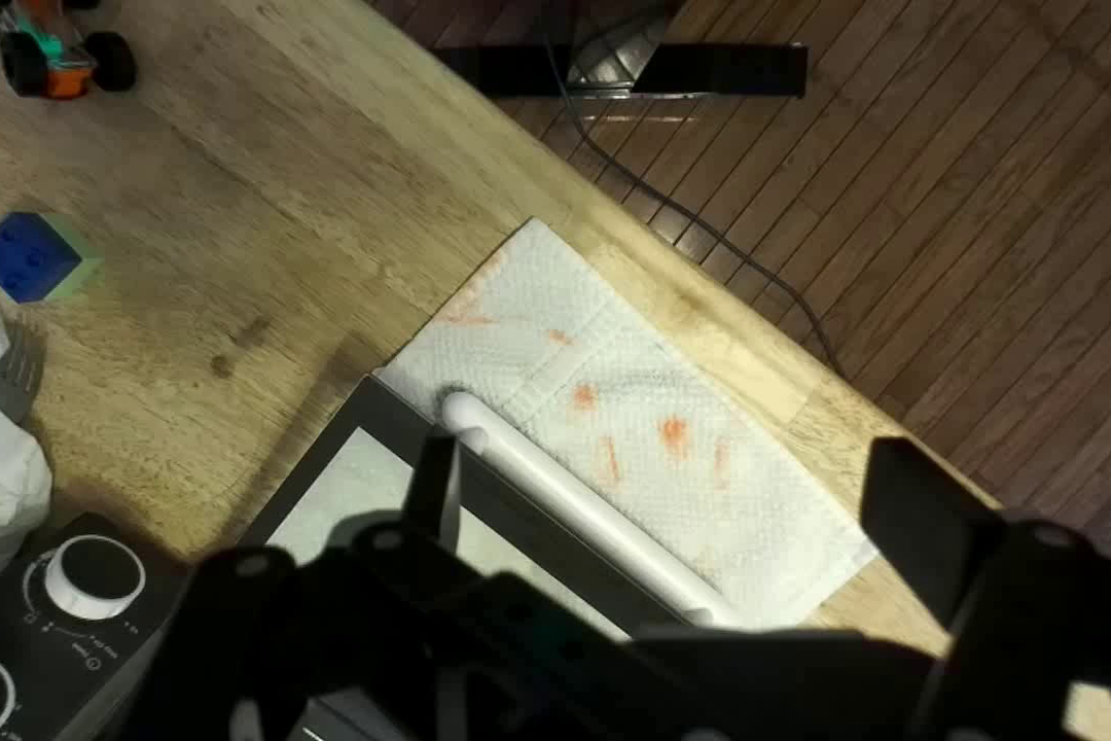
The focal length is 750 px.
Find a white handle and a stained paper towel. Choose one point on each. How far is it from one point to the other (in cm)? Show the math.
White handle: pixel (579, 503), depth ≈ 39.6 cm
Stained paper towel: pixel (640, 412), depth ≈ 41.6 cm
Offset across the image ≈ 5.9 cm
Depth offset = 41.6 - 39.6 = 2.0 cm
Total distance = sqrt(offset across the image^2 + depth offset^2) = sqrt(5.9^2 + 2.0^2) = 6.2 cm
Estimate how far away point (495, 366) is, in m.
0.414
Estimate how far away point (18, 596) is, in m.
0.352
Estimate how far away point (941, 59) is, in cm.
112.1
